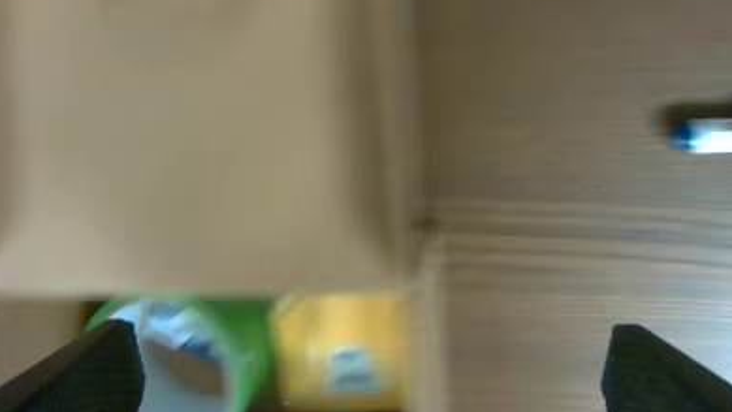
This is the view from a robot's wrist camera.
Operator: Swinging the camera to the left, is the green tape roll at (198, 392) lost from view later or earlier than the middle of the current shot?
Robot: later
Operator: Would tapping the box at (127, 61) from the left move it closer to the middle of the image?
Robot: yes
